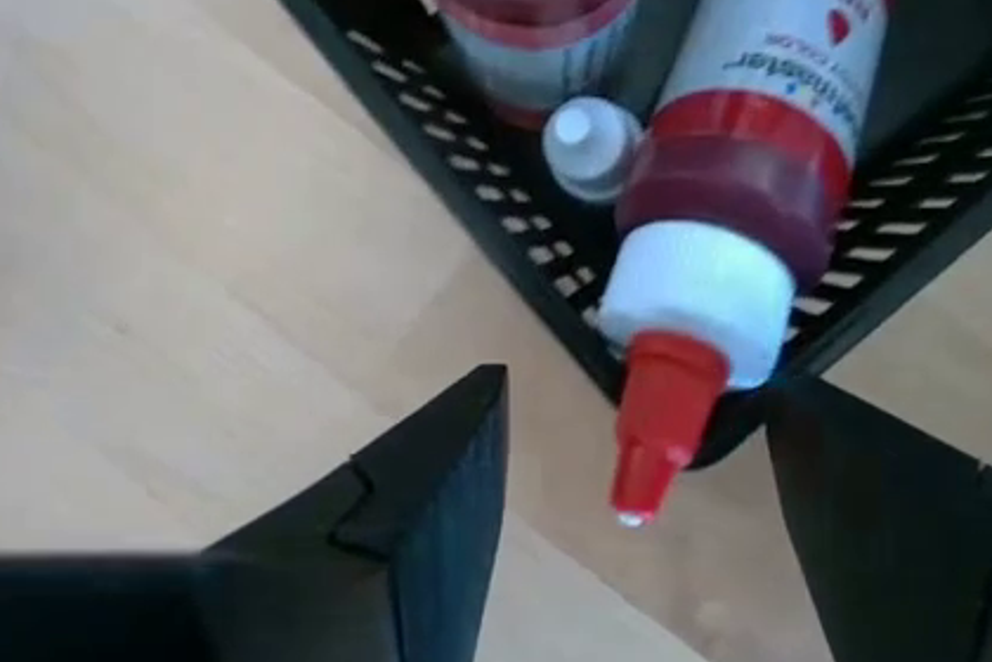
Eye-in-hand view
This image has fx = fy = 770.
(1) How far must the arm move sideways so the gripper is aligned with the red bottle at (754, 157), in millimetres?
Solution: Right by 17 mm.
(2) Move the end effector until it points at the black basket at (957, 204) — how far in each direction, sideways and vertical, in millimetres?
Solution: Right by 51 mm / up by 22 mm.
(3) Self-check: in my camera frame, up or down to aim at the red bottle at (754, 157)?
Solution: Up.
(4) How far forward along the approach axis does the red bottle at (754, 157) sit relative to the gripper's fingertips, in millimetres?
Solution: Around 19 mm.
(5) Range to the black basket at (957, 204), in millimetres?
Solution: Around 123 mm.
